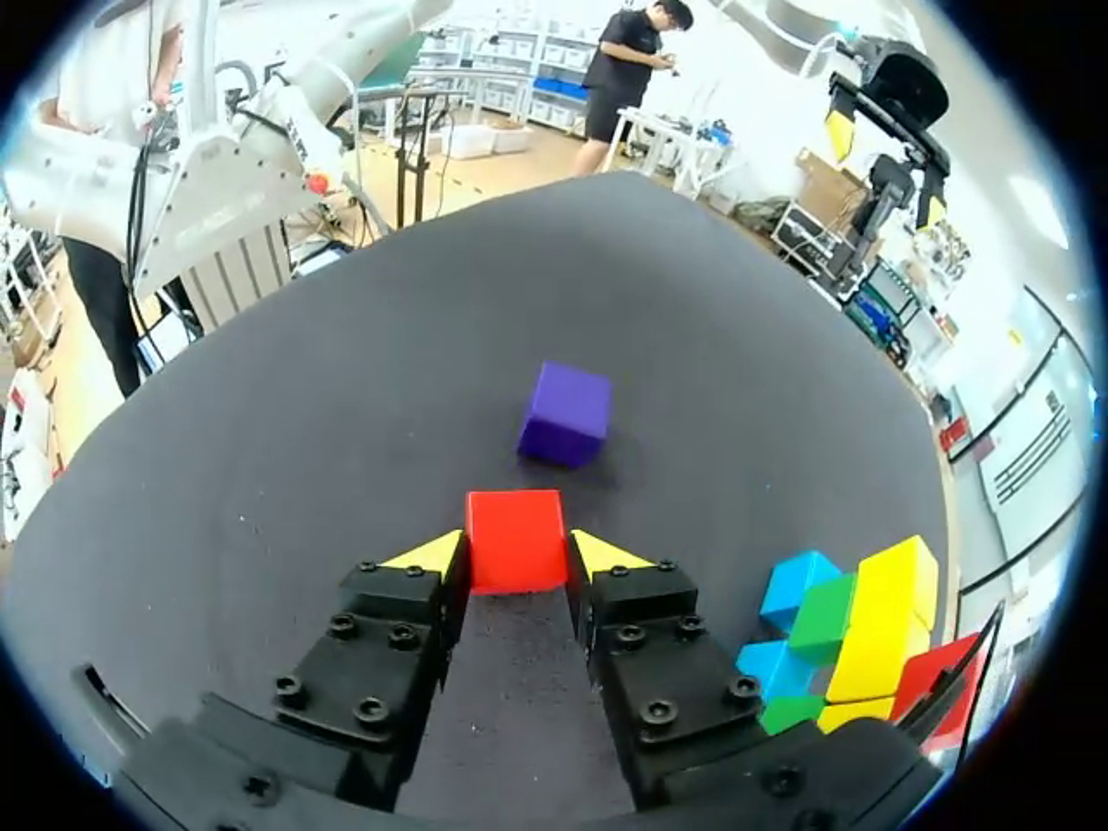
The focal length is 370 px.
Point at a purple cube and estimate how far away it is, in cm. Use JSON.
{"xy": [566, 416], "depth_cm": 13.7}
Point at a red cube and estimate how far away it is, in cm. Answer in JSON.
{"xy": [513, 527], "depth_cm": 10.5}
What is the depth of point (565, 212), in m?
0.307
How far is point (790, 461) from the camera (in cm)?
18.6
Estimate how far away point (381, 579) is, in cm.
7.2
